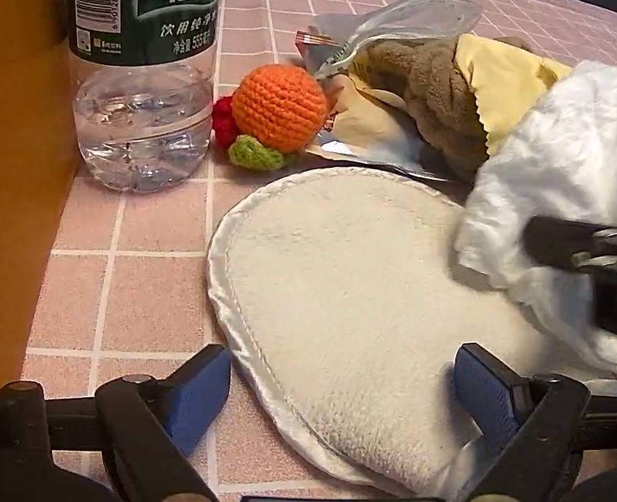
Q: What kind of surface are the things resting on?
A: A pink surface with white grid lines
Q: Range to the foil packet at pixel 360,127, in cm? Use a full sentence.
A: In camera coordinates, the foil packet at pixel 360,127 has a depth of 24.5 cm.
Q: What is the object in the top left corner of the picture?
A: A clear plastic bottle with a green label
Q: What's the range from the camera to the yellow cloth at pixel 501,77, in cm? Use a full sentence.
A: From the lens, the yellow cloth at pixel 501,77 is about 22.4 cm away.
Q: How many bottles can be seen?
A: One
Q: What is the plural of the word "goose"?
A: Geese
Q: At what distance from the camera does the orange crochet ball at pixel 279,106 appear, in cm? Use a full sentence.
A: The orange crochet ball at pixel 279,106 is at a depth of 21.5 cm.
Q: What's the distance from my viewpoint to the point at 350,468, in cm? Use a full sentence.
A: In camera coordinates, the point at 350,468 has a depth of 14.3 cm.
